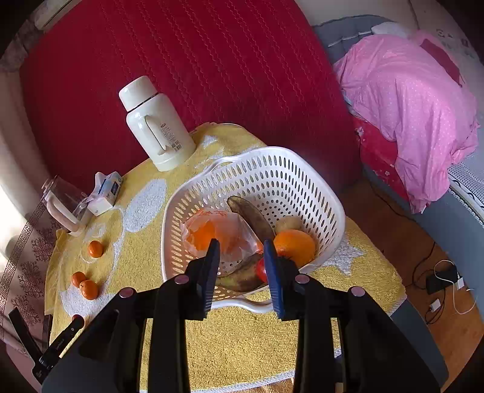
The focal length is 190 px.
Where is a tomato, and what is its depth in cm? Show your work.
Location: (257, 269)
Endpoints: (258, 260), (262, 281)
Span in pixels = sqrt((262 - 258)^2 + (281 - 260)^2) = 21 px
Actual span ≈ 1.9 cm
Distance from the camera = focal length * actual span / span in pixels = 190 * 1.9 / 21 = 17.2 cm
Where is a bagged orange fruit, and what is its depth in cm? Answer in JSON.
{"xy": [239, 242], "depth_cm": 18.2}
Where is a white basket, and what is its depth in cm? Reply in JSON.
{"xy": [273, 178], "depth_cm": 24.2}
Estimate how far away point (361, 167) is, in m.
1.025
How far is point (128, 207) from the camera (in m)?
0.402
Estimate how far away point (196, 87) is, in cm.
73.1
